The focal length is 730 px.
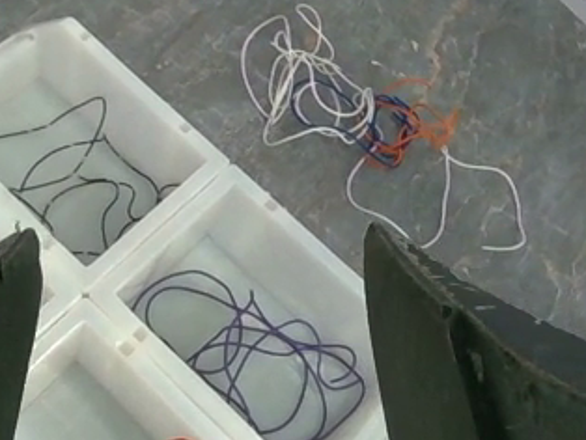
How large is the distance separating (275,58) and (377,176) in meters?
0.12

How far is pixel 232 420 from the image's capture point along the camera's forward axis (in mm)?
375

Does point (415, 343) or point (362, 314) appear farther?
point (362, 314)

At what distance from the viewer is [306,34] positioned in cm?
60.4

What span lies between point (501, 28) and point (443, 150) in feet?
0.53

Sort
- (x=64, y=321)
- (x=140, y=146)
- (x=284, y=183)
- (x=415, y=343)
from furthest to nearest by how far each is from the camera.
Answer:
(x=284, y=183), (x=140, y=146), (x=64, y=321), (x=415, y=343)

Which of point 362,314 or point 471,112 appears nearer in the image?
point 362,314

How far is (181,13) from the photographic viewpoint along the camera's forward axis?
572mm

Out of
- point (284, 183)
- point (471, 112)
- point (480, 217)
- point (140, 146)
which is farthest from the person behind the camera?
point (471, 112)

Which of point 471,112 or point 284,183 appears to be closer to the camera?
point 284,183

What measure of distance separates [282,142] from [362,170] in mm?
65

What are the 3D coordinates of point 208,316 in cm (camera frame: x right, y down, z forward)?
(-5.5, 6.1, 47.0)

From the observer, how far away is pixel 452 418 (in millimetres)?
101

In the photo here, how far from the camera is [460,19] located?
26.29 inches

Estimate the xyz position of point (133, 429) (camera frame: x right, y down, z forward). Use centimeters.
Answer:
(-9.3, 12.2, 42.9)

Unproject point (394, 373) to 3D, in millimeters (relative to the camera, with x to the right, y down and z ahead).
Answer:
(17, 26, 131)

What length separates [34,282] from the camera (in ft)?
0.46

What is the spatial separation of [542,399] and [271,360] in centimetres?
40.4

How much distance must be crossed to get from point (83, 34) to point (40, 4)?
11.9 centimetres

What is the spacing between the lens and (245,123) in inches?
21.53

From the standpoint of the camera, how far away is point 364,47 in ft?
2.02

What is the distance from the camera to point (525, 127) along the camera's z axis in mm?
635

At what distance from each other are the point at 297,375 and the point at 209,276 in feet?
0.27
